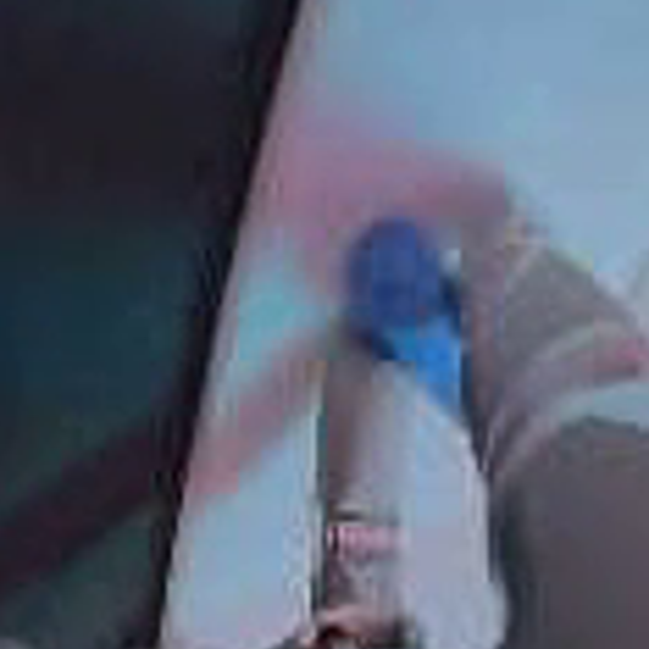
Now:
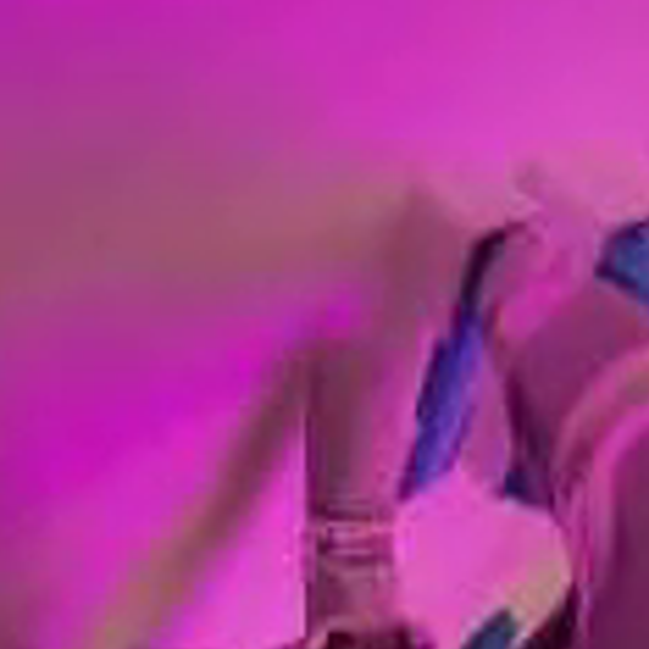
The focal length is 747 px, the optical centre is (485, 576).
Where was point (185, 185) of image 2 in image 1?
[623, 110]
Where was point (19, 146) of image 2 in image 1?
[568, 38]
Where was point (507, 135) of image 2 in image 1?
out of view
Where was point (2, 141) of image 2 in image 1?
[563, 30]
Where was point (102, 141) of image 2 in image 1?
[603, 59]
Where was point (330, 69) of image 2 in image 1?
out of view
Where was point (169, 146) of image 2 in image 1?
[628, 81]
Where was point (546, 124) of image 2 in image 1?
out of view
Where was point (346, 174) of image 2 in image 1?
out of view
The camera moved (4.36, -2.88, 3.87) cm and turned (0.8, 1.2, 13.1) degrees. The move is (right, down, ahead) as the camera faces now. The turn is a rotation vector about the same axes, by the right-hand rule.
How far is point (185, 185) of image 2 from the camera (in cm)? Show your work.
Same point in image 1: (623, 110)
Lens distortion: too large to triangulate
Depth ~ 8.3 cm
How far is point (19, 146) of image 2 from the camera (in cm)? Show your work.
Same point in image 1: (568, 38)
Lens distortion: too large to triangulate
Depth ~ 6.3 cm
